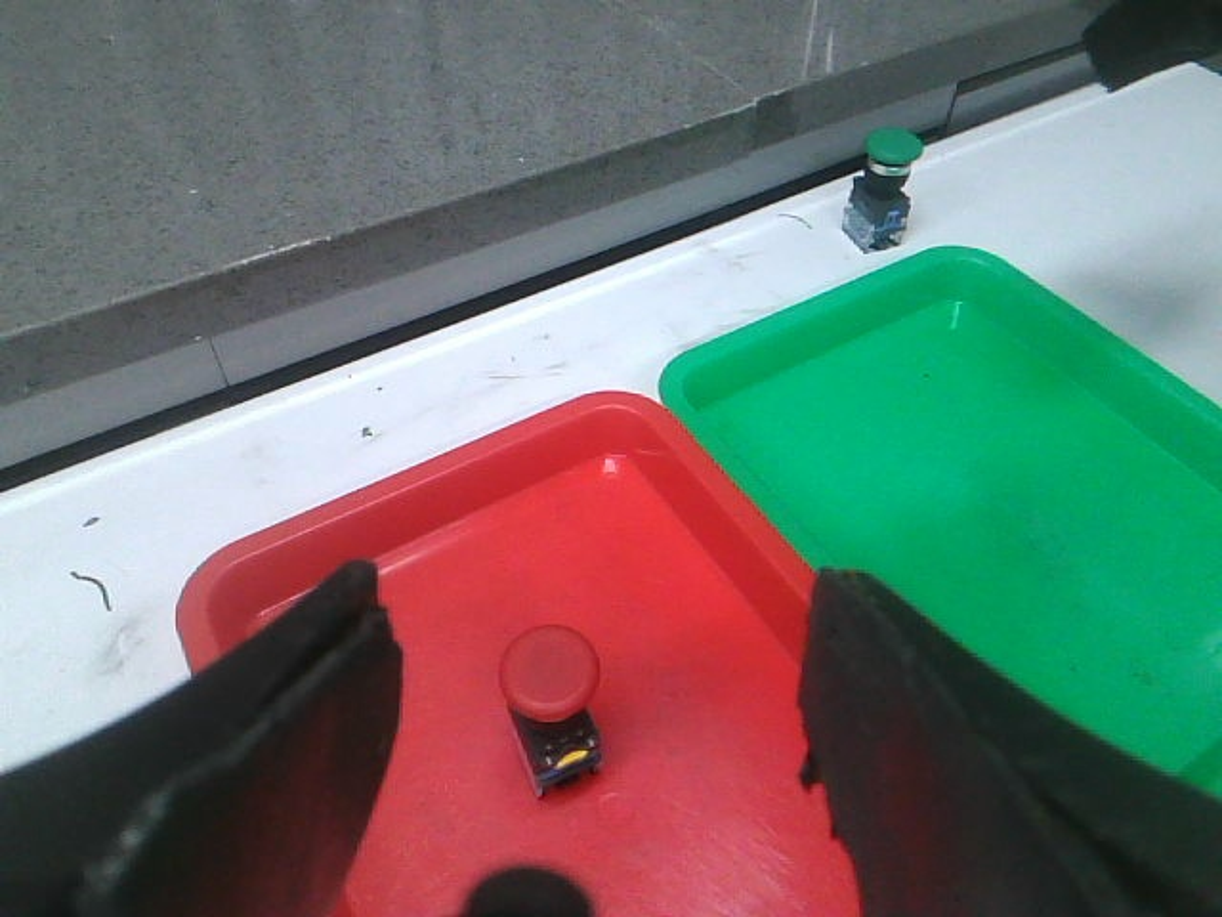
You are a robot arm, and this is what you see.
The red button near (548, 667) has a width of 3.7 centimeters.
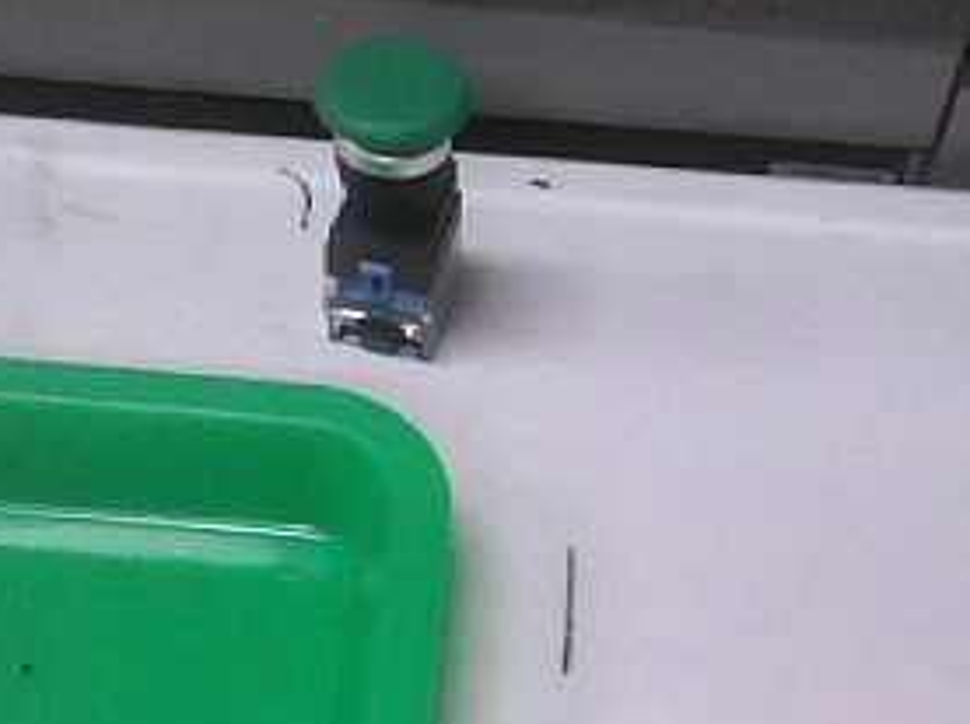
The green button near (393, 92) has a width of 3.7 centimeters.
